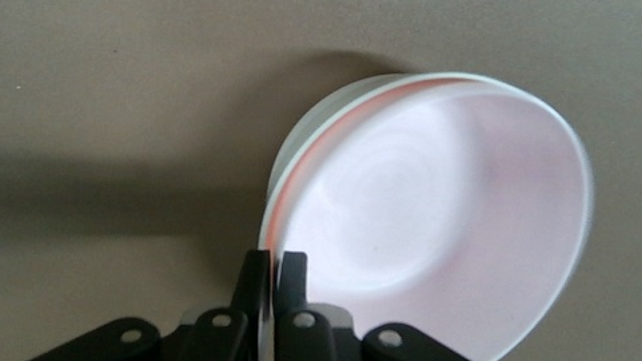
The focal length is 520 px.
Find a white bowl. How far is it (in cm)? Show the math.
Pixel: (433, 191)
Edges: (272, 168), (583, 246)
Size in pixels = √((583 - 272)² + (246 - 168)²) = 321 px
Actual size ≈ 11.7 cm
Depth = focal length × actual size / size in pixels = 520 × 11.7 / 321 = 19.0 cm
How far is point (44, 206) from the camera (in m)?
0.18
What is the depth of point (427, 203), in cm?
20.4
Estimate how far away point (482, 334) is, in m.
0.20
